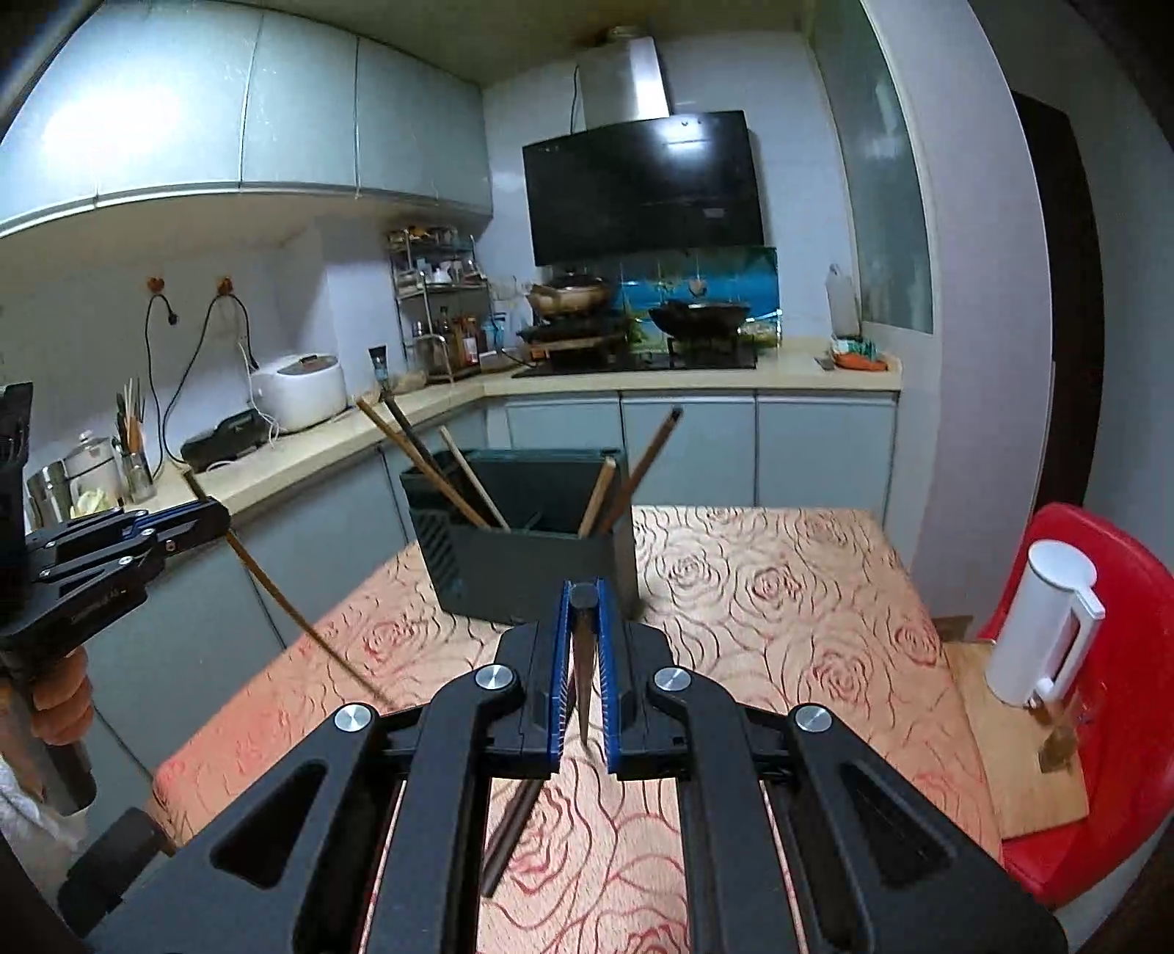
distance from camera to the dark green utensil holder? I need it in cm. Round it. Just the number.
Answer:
42
